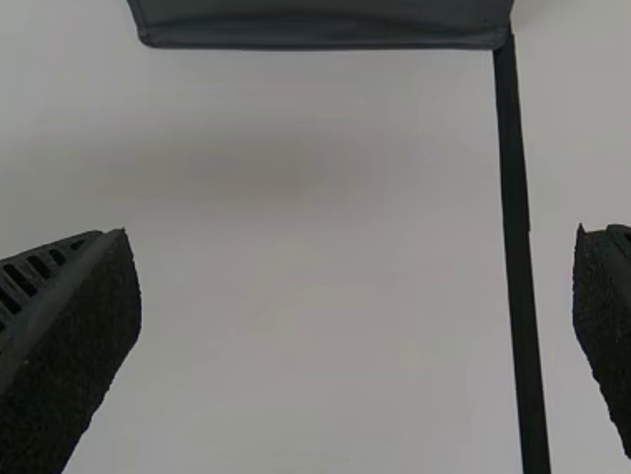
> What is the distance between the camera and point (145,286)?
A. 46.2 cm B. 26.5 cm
A
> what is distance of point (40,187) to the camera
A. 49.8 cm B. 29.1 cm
A
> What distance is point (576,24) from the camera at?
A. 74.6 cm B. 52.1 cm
B
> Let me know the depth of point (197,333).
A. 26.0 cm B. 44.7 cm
B
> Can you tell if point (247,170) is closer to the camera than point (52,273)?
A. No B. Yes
A
